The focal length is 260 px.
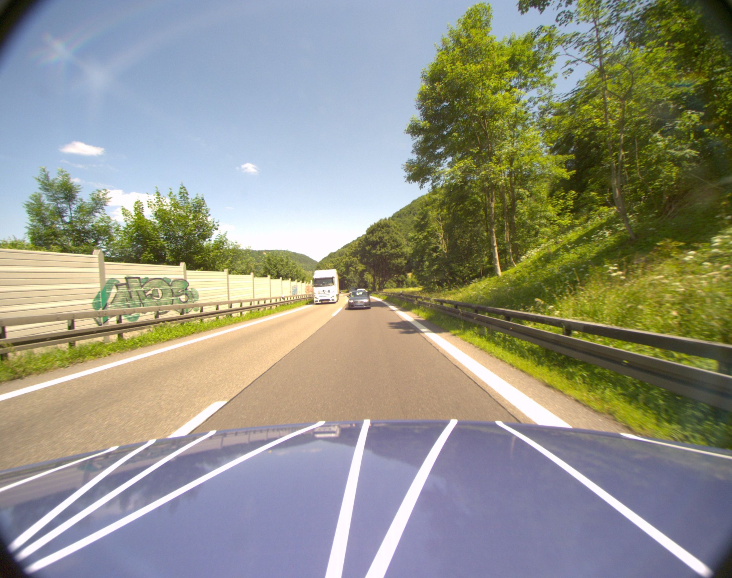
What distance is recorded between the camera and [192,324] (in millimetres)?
10562

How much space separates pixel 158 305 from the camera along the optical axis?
1112 centimetres

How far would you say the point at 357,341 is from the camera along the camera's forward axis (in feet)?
26.5

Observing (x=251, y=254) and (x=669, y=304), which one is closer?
(x=669, y=304)

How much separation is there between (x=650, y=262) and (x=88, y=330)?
1589 centimetres

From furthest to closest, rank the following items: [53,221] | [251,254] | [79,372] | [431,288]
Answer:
[431,288] → [251,254] → [53,221] → [79,372]

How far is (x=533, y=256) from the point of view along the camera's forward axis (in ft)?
61.8

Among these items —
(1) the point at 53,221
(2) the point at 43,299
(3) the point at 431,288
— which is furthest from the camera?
(3) the point at 431,288

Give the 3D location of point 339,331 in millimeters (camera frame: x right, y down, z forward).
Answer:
(-1081, 1551, 10116)

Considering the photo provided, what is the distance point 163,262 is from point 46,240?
6865 mm

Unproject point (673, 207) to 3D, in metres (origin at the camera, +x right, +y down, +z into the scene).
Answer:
(10.83, -3.00, 9.08)

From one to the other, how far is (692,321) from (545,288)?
17.6ft

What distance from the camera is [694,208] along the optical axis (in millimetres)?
7891

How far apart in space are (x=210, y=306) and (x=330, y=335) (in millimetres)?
7044

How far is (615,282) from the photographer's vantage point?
6.21m

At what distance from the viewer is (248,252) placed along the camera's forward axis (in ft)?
88.2

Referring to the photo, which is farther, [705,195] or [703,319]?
[705,195]

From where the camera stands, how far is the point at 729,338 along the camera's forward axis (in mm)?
3164

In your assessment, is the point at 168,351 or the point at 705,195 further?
the point at 705,195

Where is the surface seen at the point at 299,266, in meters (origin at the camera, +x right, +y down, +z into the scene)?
(-10.52, -3.85, 39.67)

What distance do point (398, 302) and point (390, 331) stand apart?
1347 cm

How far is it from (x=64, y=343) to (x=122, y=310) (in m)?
3.49

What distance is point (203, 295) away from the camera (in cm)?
1416
